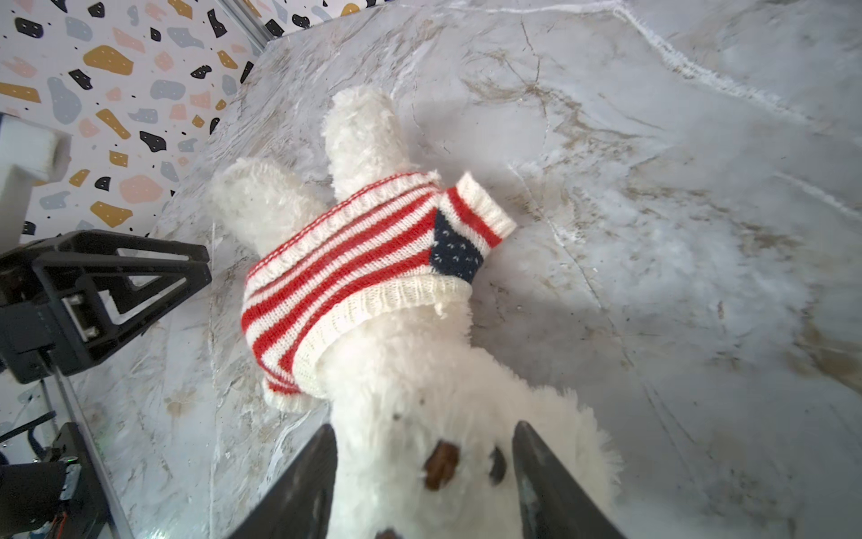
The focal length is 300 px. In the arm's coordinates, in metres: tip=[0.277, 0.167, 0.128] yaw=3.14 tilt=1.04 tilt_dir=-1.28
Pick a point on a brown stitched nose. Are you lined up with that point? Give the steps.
Brown stitched nose: at (440, 464)
Where the gripper would land if lowered straight down: (442, 440)
Offset right in the image ≈ -0.002 m
Offset up in the image ≈ -0.007 m
Image right, in the arm's axes = (cos(yaw), sin(yaw)) = (cos(3.14), sin(3.14)) = (-1.000, 0.002)
Image up, in the arm's axes = (-sin(yaw), cos(yaw)) = (-0.002, -1.000)
Move = offset right × image right + offset up × image up = -0.002 × (-1.000, 0.002) + (-0.007) × (-0.002, -1.000) = (0.002, 0.007) m
Target = tip + move = (0.277, 0.167) + (0.002, 0.007) = (0.279, 0.174) m
Length of the move = √(0.002² + 0.007²) = 0.007 m
Lined up (within 0.02 m)? 0.007 < 0.02, so yes
